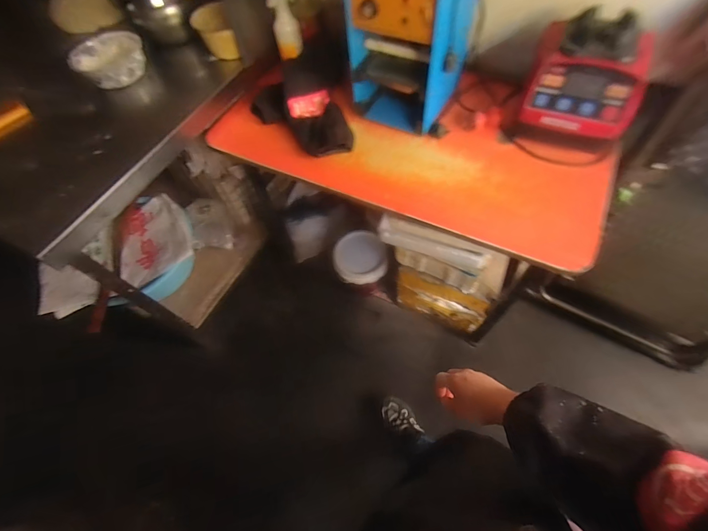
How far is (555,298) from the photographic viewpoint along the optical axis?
1.289 meters

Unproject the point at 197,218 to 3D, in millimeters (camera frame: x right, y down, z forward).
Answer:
(-621, -186, 1360)

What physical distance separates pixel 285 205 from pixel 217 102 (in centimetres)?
52.5

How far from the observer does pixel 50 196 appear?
910 millimetres

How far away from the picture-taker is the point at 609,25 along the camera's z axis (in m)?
0.706

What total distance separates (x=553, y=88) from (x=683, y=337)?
948mm

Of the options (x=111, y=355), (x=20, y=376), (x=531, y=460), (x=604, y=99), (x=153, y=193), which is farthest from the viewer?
(x=153, y=193)

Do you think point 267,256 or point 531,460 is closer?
point 531,460

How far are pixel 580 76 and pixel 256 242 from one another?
118.6cm

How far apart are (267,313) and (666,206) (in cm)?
132.6

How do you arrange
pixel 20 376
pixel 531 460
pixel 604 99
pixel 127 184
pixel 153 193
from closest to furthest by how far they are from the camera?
pixel 531 460 < pixel 604 99 < pixel 127 184 < pixel 20 376 < pixel 153 193

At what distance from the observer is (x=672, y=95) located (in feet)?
2.541

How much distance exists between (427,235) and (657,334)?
92.4 cm

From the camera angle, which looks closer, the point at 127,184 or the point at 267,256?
the point at 127,184

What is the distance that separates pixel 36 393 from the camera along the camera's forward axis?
108.3cm

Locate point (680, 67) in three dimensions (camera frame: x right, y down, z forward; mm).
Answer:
(713, -433, 744)

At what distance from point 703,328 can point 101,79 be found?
1944 millimetres

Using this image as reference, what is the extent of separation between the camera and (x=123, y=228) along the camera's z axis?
129.5 centimetres

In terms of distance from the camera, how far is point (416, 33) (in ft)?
2.363

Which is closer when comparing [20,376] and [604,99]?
[604,99]

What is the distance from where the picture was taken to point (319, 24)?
110.1cm

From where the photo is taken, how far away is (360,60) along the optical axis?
0.841 meters

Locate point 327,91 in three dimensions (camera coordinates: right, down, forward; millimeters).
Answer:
(-75, -497, 978)
